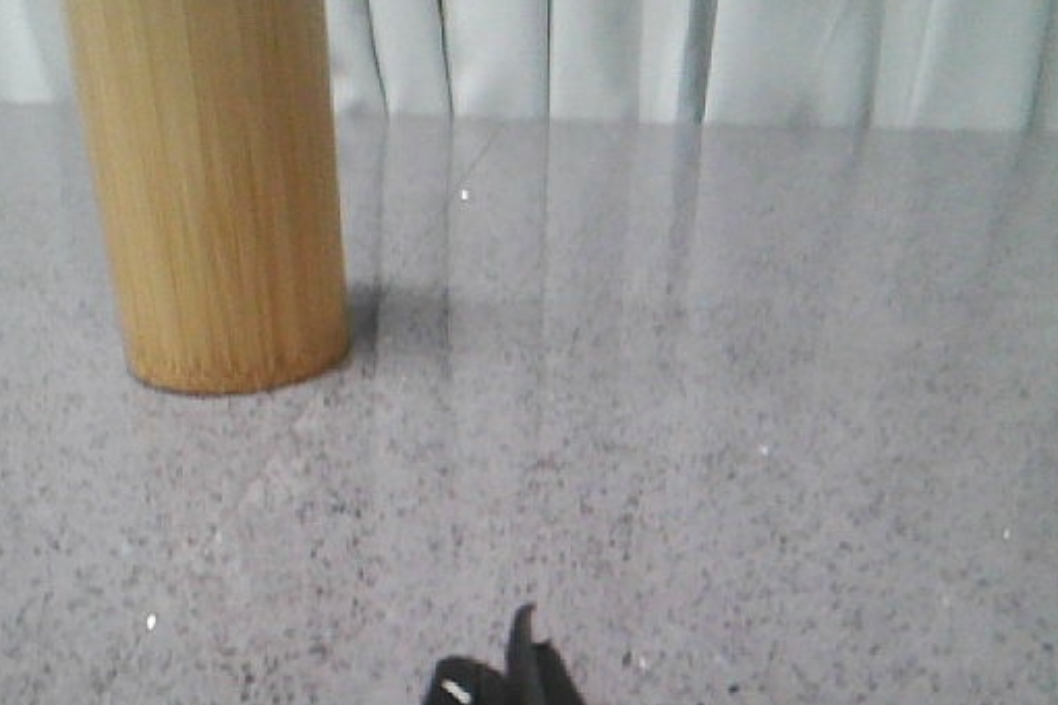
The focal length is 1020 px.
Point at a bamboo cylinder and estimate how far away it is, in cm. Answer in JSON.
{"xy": [204, 81], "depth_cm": 29.6}
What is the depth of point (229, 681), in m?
0.22
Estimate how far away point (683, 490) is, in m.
0.29
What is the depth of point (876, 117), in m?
0.70
